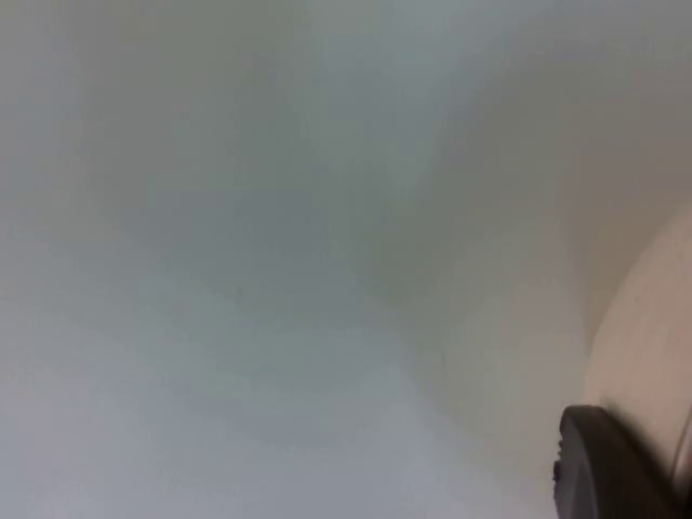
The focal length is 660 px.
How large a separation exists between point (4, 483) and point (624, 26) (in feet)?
0.628

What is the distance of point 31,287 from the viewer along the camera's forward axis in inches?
6.41

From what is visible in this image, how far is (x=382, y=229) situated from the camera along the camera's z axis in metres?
0.166

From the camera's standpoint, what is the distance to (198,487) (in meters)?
0.174

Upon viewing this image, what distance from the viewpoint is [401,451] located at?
17.6 centimetres

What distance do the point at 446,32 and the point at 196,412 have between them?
11.3 cm

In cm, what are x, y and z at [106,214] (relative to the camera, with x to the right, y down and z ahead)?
(-5.9, -1.4, 16.1)

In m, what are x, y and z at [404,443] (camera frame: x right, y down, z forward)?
(0.014, 0.046, 0.176)

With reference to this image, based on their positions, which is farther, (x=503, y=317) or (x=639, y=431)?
(x=503, y=317)

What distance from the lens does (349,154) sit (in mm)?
163

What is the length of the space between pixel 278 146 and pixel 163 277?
4.3 centimetres

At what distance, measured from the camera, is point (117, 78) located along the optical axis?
0.156 m

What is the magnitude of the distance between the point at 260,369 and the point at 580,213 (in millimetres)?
90

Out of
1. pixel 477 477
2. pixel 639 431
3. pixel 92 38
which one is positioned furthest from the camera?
pixel 477 477

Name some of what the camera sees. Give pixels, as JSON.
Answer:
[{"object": "pale bowl wall", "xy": [649, 325]}]

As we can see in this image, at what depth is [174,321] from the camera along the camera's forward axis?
0.166 metres

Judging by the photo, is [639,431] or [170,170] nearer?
[639,431]

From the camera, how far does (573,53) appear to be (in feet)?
0.532
